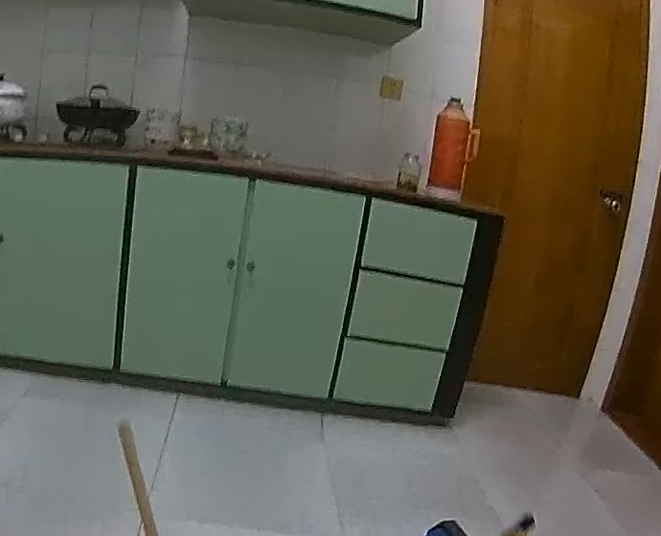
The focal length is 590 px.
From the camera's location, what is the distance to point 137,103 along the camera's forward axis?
2199 mm

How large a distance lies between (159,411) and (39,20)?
1662 millimetres

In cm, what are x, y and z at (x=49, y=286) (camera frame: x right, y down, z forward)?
(-92.0, 4.6, 178.2)

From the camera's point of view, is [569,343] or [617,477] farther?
[569,343]

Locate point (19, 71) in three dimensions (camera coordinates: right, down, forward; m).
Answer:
(-1.218, -0.866, 2.096)

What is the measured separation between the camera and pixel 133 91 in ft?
7.179

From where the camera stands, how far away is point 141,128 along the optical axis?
6.601 ft

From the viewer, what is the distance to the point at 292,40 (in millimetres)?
2239

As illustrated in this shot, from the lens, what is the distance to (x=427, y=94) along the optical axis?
2.356m

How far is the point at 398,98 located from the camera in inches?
92.22

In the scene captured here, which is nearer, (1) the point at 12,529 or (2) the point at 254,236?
(1) the point at 12,529

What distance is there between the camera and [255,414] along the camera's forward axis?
1.885m

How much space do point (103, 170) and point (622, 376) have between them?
2.445 m

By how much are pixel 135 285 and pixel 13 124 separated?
78.2cm

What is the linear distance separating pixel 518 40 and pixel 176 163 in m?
1.592

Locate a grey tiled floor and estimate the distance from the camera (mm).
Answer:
(87,436), 1520 mm

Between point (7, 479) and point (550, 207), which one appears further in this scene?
point (550, 207)

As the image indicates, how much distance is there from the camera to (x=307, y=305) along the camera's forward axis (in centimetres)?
190.6

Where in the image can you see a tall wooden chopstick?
(148, 530)
